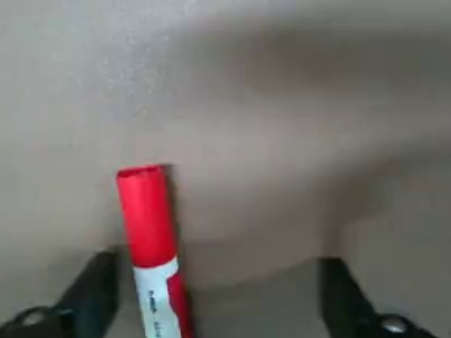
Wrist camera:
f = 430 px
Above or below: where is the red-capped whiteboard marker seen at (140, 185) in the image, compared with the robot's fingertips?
Above
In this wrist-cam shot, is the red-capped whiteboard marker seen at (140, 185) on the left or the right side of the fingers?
Left
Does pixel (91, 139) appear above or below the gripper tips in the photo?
Above
